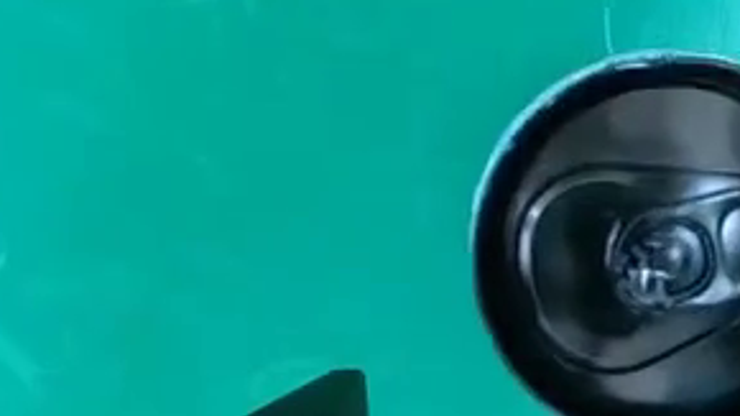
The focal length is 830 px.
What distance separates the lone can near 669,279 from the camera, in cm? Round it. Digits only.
11
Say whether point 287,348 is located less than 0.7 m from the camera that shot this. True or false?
true
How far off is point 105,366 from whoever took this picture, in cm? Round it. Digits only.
31
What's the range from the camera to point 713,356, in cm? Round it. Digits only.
11
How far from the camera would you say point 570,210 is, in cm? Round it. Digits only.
11
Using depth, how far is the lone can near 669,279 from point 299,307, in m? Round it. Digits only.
0.19
